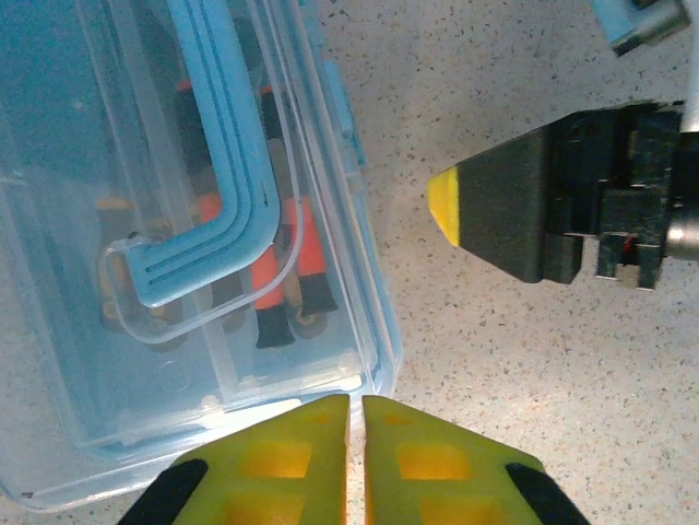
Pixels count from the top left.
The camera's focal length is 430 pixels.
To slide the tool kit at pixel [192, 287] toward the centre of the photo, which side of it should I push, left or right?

Left

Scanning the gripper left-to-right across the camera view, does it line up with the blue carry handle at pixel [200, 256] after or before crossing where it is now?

Before

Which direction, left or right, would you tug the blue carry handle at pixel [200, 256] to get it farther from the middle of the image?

Left

